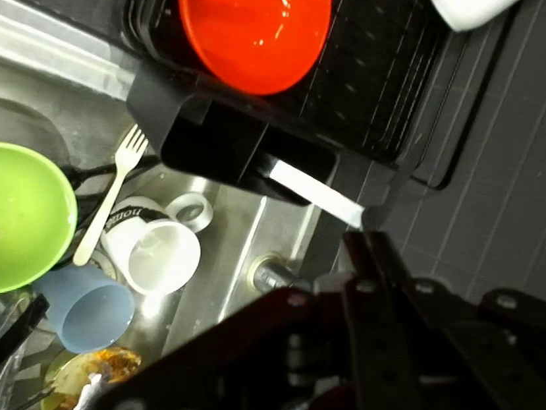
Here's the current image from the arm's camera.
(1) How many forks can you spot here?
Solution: There is one fork.
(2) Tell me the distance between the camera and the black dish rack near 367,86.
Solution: Approximately 54.6 cm.
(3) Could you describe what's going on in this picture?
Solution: A robot gripper reaches in over a metal sink that holds dirty dishes, including cups and a green bowl. Next to the sink is a black dish rack with a red bowl in it and a black utensil holder at its edge. A dark tiled surface fills the right side of the view.
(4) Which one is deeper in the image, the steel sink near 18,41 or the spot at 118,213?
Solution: That's the spot at 118,213.
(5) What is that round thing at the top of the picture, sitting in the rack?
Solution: It is a red bowl.
